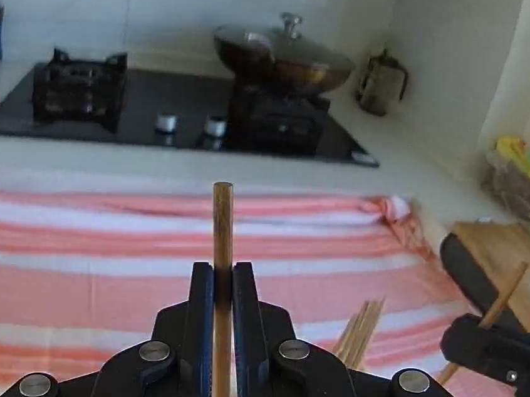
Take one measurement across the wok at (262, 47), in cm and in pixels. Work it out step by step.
Actual size ≈ 28.9 cm
Edges: (214, 34), (351, 71)
Size in pixels = sqrt((351 - 214)^2 + (71 - 34)^2) = 142 px
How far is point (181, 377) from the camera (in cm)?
7.3
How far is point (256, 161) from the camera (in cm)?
65.6
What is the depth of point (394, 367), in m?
0.387
